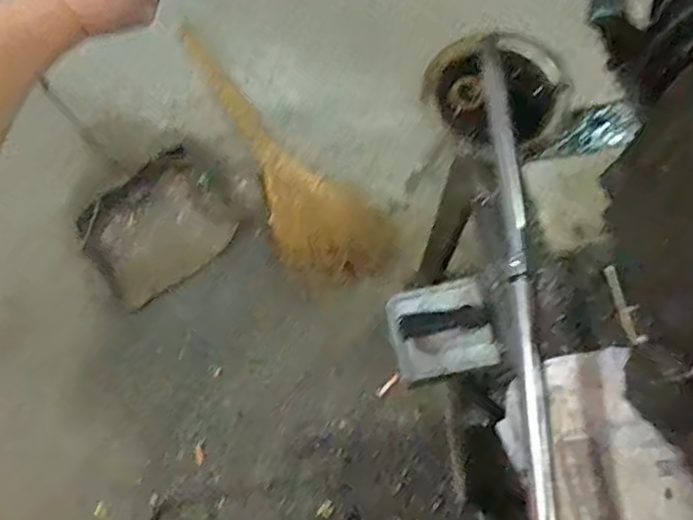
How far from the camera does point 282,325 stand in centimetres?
133.8

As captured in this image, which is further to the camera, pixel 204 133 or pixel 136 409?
pixel 204 133

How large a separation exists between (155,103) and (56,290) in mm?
593

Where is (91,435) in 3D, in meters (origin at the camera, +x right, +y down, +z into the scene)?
(-0.528, 0.364, 1.269)

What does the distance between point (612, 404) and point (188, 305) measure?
1001 mm

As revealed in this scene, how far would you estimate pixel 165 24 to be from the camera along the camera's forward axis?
61.40 inches

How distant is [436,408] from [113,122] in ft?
3.294

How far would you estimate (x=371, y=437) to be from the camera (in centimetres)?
125.7

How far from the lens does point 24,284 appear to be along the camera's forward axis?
1354mm

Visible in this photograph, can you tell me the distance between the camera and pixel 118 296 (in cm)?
135.3

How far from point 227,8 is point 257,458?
3.670 feet

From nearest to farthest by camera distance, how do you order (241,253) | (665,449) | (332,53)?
(665,449) → (241,253) → (332,53)

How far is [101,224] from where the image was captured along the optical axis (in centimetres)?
138.6

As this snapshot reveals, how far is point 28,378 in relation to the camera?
4.265 feet

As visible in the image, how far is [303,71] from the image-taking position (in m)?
1.627

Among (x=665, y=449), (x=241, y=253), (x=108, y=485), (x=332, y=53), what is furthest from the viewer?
(x=332, y=53)

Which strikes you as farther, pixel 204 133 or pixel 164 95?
pixel 164 95

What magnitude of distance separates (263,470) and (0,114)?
1.007 metres

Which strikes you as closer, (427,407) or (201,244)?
(427,407)

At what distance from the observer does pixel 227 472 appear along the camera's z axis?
1254mm

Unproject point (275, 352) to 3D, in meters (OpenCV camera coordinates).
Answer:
(-0.152, 0.196, 1.328)

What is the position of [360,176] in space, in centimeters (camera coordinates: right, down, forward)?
(3.3, -19.1, 144.0)

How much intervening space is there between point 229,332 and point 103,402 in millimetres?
301
